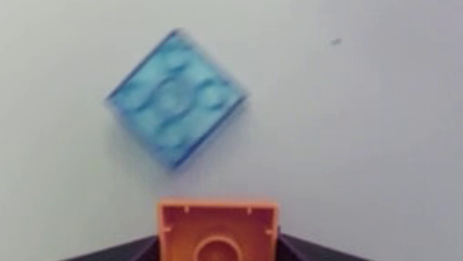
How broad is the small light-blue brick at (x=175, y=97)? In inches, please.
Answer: 1.3 inches
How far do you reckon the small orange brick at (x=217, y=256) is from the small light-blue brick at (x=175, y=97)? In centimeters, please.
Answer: 4.7 centimeters
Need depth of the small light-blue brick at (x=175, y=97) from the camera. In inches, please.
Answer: 4.8 inches
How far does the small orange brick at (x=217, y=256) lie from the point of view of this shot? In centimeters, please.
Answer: 10.9 centimeters
